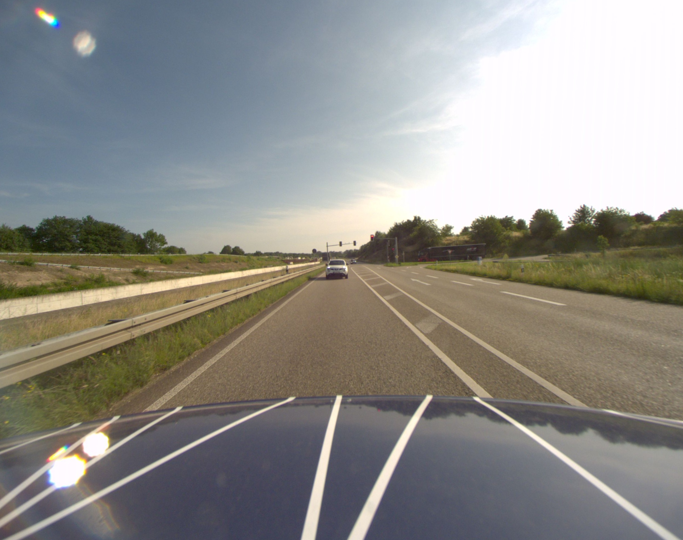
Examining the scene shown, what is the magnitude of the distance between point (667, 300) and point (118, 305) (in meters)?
30.7

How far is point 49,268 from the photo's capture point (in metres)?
44.0

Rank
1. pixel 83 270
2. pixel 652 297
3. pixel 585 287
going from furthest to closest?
pixel 83 270 → pixel 585 287 → pixel 652 297

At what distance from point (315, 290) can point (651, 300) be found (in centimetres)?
1275

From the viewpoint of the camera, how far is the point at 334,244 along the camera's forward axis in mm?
70520

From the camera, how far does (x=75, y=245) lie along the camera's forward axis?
250 feet

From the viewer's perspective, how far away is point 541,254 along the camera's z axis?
6357cm

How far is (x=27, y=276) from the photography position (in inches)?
1545

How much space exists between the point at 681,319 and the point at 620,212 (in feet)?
304

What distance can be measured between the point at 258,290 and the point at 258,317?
142cm

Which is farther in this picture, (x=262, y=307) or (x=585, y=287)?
(x=585, y=287)

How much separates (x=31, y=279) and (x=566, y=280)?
62.2m

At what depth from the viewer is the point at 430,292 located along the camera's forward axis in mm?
12069

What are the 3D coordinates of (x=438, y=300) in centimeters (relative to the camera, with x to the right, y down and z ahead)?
(360, 113, 990)

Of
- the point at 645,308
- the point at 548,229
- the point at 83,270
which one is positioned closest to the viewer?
the point at 645,308

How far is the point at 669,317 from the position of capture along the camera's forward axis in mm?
6877

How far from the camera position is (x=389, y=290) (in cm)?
1312

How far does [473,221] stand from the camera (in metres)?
78.8

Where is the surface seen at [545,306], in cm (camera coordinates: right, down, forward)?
(643, 113, 848)

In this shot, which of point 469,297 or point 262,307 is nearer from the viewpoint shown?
point 262,307

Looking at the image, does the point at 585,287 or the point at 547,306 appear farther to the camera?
the point at 585,287

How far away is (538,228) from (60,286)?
104497 mm

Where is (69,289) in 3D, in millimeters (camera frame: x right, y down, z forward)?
(-35052, 2515, 34159)
